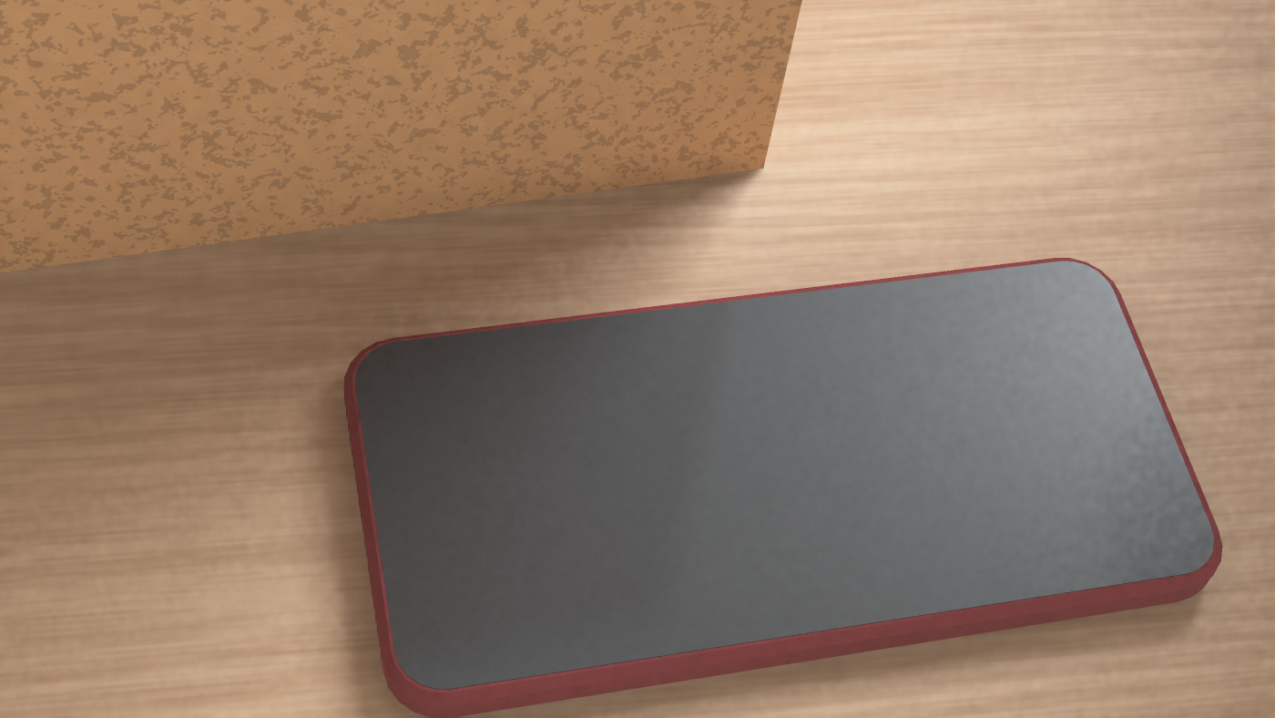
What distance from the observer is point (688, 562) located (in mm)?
300

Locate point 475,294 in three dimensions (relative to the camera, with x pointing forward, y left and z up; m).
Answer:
(0.335, 0.029, 0.012)

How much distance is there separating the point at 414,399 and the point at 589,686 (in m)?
0.058

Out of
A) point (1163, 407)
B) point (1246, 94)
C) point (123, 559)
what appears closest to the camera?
point (123, 559)

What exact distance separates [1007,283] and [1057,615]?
0.210ft

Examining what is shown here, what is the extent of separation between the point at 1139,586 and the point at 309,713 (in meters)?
0.136

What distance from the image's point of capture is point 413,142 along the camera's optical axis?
32.6 cm

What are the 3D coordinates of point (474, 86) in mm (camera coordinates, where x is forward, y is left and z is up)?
(317, 28, 47)

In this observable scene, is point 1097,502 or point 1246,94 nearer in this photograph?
point 1097,502

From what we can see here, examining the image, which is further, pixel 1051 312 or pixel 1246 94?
pixel 1246 94

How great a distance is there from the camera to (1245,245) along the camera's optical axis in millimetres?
357

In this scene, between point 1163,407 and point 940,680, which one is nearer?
point 940,680

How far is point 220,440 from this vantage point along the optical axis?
31.4cm

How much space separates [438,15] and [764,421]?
0.087m

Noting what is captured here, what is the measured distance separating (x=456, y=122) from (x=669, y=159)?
0.045 m

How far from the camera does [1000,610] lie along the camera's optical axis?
0.301 metres

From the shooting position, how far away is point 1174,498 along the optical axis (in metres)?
0.315

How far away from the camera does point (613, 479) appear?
0.307 metres

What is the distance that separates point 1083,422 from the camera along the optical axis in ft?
1.055

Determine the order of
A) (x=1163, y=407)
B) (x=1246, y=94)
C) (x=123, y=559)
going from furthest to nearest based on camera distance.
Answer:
1. (x=1246, y=94)
2. (x=1163, y=407)
3. (x=123, y=559)

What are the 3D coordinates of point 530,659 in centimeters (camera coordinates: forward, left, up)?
(28.9, 1.7, -4.7)

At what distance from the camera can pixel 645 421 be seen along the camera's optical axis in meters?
0.314

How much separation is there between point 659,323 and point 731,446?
1.06 inches
